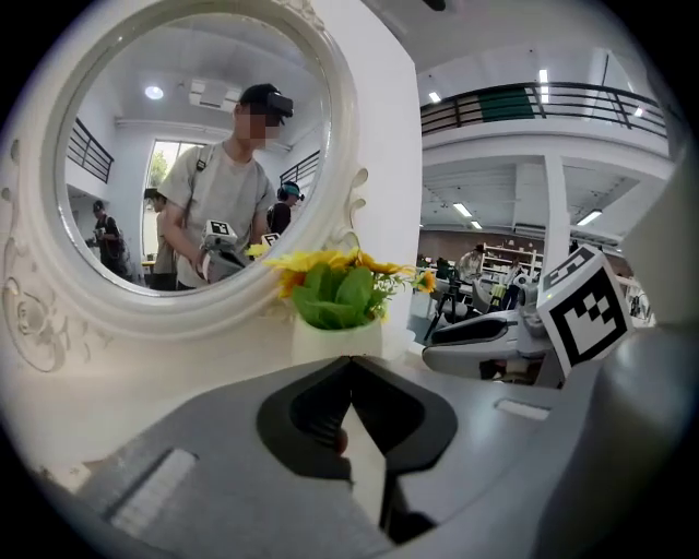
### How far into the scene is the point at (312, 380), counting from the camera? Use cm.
7.0cm.

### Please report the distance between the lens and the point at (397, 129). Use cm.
38.0cm.

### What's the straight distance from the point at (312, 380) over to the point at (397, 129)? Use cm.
59.9cm.

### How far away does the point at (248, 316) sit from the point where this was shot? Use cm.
20.4cm.

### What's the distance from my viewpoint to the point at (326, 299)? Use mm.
179mm.

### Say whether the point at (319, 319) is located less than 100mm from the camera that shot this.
No.

